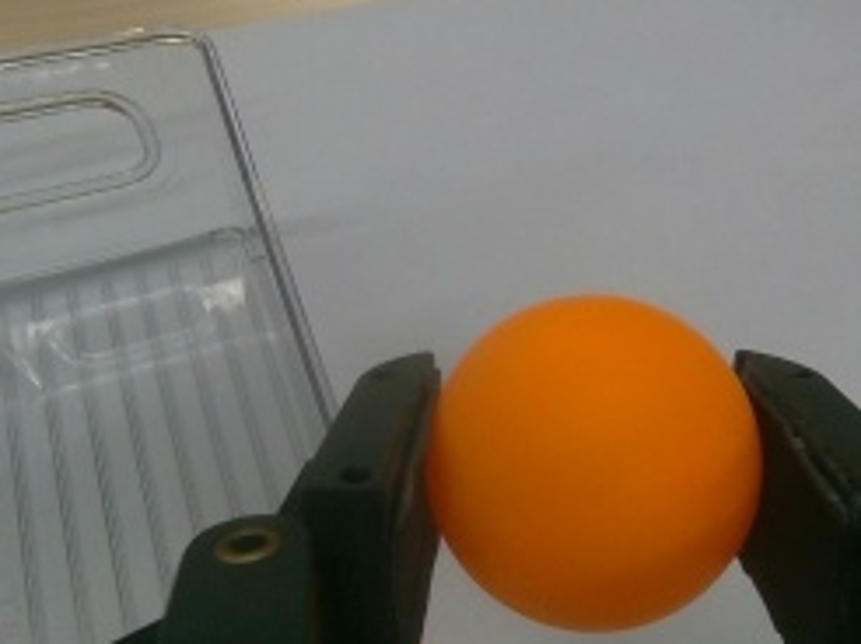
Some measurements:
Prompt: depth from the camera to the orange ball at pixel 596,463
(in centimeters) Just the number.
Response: 7.1

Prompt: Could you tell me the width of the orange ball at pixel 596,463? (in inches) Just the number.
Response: 1.3

